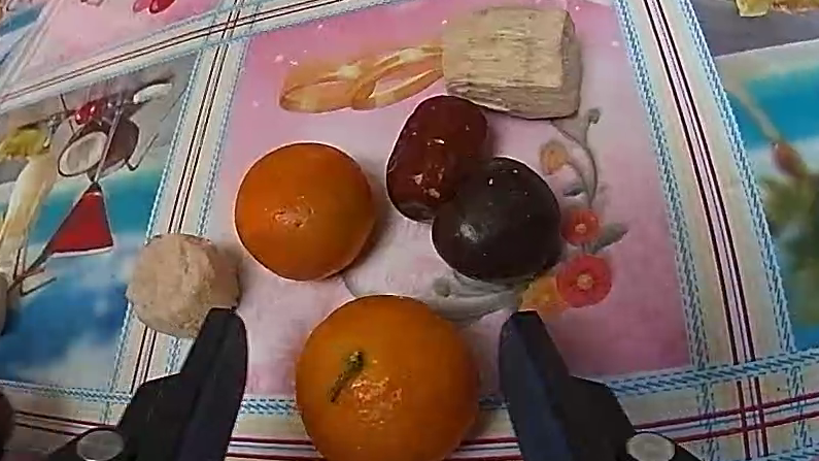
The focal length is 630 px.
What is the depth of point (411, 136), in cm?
14.9
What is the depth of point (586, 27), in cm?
17.2
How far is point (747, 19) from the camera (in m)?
0.153
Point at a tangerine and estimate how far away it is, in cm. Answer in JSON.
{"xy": [386, 375], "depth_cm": 10.6}
